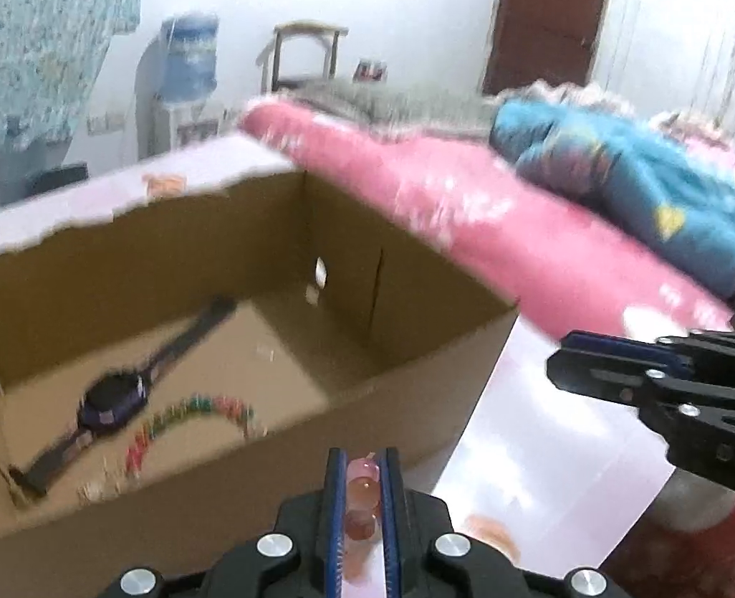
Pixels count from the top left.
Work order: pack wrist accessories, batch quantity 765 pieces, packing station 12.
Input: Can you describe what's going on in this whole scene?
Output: A dark robotic gripper is holding some small pinkish, rounded beads in front of an open box on a glossy white table, and part of another dark gripper shows at the right. Inside the box are a dark wristwatch and a colorful beaded band. Behind the table is a bed with pink and blue bedding, along with a chair and a water dispenser near the wall.
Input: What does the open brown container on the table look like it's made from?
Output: Corrugated cardboard
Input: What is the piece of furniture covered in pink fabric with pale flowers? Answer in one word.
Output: Bed
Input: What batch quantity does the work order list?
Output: 765 pieces
Input: Please compute the straight-line distance between the watch @ (112, 395) and the cardboard box @ (188, 492).
Output: ~16.6 centimeters.
